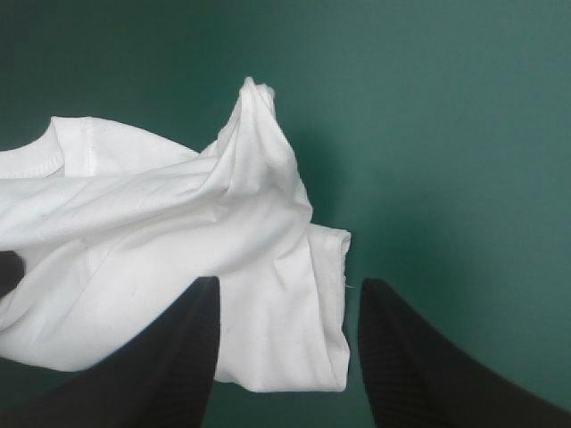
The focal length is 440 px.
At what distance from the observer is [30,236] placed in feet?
0.986

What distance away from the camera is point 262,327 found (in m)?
0.255

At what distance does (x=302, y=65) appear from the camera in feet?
0.856

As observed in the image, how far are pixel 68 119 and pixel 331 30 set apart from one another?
17.6 cm

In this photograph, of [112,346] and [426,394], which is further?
[112,346]

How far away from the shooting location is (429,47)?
24.2 centimetres

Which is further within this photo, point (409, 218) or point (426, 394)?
point (409, 218)

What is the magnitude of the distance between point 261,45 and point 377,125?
87 mm

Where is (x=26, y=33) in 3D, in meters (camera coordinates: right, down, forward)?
(-0.184, -0.114, 0.317)

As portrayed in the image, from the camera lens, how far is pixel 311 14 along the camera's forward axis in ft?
0.856

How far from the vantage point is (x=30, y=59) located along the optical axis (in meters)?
0.315

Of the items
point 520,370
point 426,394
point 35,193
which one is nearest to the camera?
point 426,394

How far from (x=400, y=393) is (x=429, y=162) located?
17.2cm

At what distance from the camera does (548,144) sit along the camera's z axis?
0.224 meters

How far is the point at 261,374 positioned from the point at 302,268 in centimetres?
6.6

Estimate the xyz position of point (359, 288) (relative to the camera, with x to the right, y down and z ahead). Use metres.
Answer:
(0.042, 0.053, 0.247)

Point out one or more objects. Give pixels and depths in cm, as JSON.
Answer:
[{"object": "sleeve hem", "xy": [339, 268], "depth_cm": 24.2}, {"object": "teal-green cover", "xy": [446, 134], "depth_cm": 23.7}]

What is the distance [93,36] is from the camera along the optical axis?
0.302m
